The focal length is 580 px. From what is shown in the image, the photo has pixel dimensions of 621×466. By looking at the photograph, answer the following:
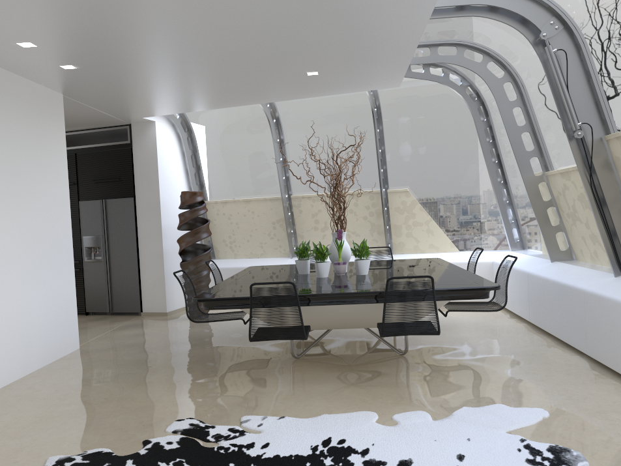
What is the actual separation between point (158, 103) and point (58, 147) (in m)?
1.46

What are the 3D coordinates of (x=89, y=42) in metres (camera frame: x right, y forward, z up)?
(-1.82, 4.74, 1.57)

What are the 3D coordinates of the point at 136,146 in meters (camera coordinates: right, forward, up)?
(-2.61, 8.64, 1.30)

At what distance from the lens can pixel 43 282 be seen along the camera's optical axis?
5895 millimetres

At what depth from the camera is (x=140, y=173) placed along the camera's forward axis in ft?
28.4

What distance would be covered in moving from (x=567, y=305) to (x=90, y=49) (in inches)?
192

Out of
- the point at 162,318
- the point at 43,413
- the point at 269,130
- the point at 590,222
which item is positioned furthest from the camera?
the point at 269,130

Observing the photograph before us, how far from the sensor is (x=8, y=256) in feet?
17.4

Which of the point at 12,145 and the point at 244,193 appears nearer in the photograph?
the point at 12,145

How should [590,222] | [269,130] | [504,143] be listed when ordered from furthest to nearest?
1. [269,130]
2. [504,143]
3. [590,222]

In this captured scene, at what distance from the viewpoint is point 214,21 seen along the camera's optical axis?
442 centimetres

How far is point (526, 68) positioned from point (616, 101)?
166 cm

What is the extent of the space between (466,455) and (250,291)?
186 cm

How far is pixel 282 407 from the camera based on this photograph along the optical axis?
4.20m

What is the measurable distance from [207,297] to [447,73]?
15.4 ft

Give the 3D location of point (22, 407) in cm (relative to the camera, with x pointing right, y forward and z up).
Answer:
(-225, 448, -137)

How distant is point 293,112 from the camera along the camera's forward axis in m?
8.72

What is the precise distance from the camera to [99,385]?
16.4 feet

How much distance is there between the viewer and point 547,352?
213 inches

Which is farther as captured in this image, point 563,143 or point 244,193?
point 244,193

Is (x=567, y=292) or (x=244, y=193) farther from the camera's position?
(x=244, y=193)

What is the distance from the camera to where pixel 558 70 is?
4850mm

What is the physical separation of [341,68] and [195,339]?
349cm
